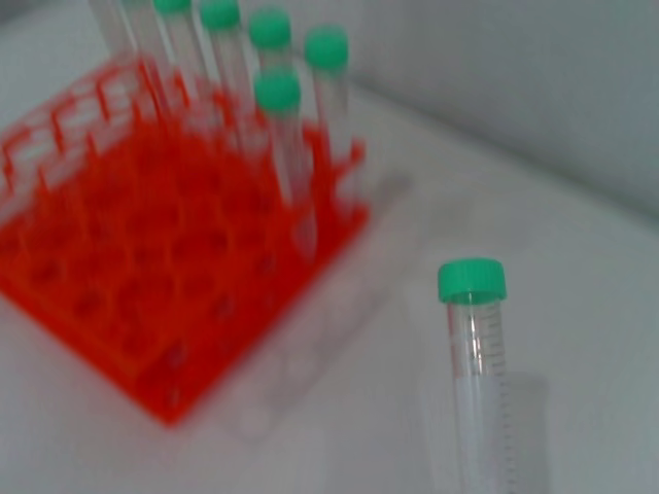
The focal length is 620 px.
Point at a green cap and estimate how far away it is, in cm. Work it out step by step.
Location: (325, 43)
Opposite edges: (305, 48), (348, 48)
Span in pixels = 348 − 305 = 43 px
True span ≈ 2.1 cm
Distance from the camera = focal length × true span / span in pixels = 620 × 2.1 / 43 = 30.3 cm
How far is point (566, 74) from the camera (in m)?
0.364
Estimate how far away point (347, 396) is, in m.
0.316
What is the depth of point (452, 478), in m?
0.288
